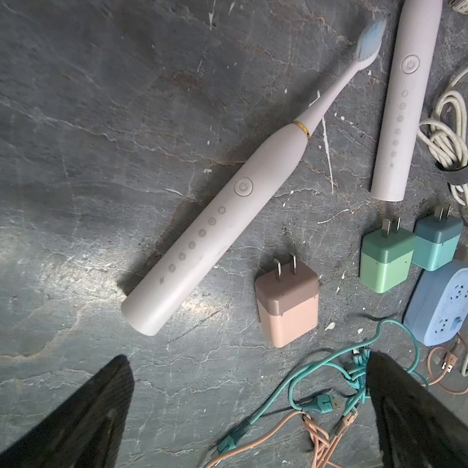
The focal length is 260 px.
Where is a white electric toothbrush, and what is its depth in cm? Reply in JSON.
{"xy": [222, 218], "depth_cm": 13.9}
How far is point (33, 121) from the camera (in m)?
0.11
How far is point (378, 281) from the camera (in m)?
0.23
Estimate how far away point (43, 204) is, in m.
0.12
